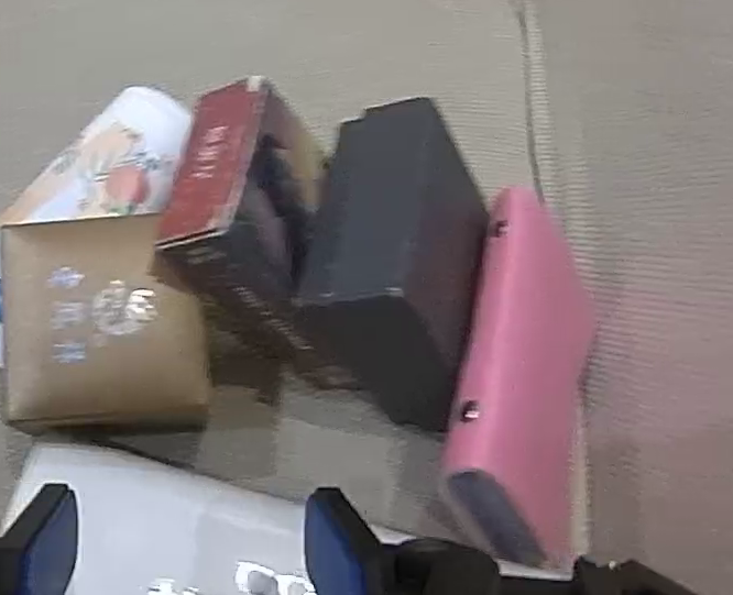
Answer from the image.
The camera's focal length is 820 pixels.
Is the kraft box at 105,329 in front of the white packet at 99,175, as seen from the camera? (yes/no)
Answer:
Yes
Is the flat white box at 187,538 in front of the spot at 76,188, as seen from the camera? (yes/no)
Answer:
Yes
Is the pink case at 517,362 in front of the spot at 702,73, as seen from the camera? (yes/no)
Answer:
Yes
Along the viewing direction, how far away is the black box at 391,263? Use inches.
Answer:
8.4 inches
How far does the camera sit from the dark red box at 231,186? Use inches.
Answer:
8.3 inches
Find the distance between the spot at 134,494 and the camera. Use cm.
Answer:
21.3 centimeters
